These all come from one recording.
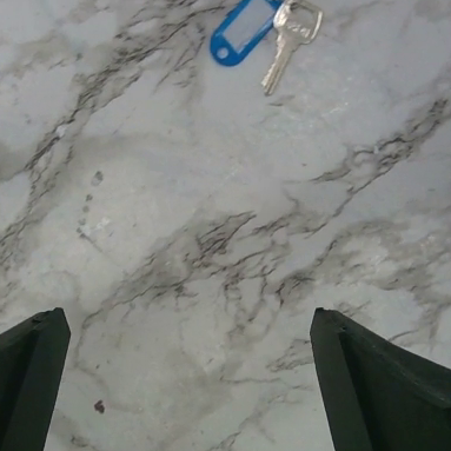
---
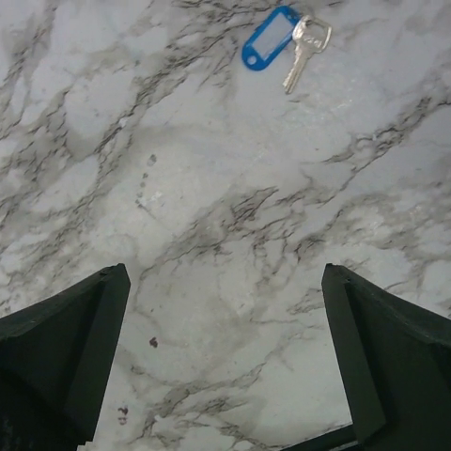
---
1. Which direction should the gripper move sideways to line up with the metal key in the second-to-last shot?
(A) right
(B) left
(A)
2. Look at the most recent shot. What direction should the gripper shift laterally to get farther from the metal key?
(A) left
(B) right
(A)
